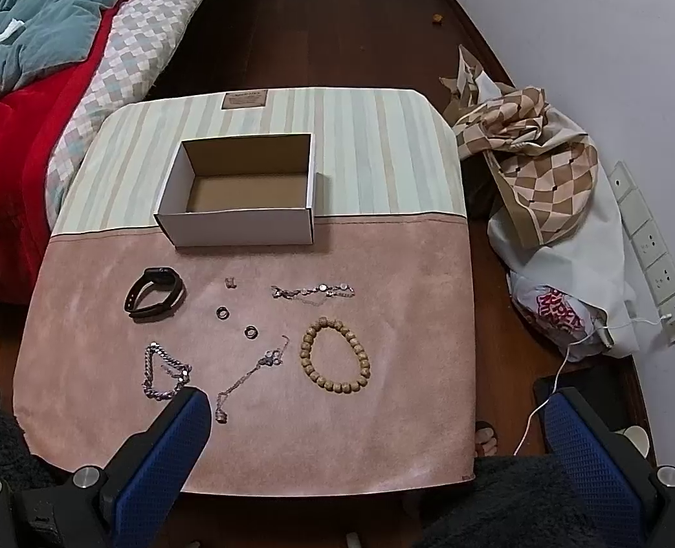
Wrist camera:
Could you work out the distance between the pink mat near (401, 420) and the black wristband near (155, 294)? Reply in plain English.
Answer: roughly 12.6 inches
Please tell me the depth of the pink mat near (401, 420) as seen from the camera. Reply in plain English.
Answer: It's roughly 15.2 inches from the lens.
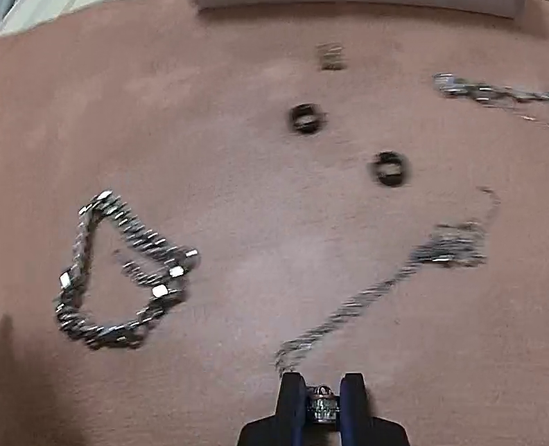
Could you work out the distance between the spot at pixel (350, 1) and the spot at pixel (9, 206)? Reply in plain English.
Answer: roughly 8.4 inches
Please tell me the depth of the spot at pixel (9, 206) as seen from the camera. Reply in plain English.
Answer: It's roughly 7.5 inches from the lens.
